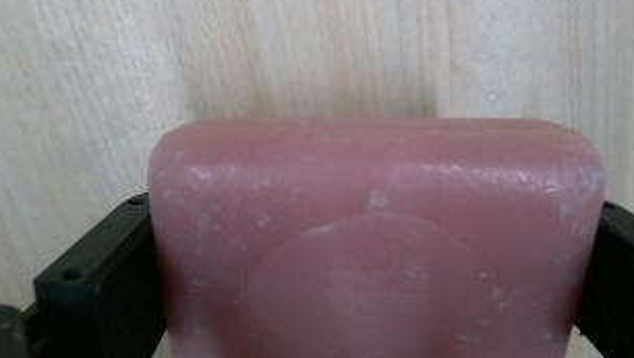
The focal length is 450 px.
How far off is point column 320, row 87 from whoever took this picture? 4.6 in.
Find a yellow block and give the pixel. I can't tell, because I don't see any yellow block.
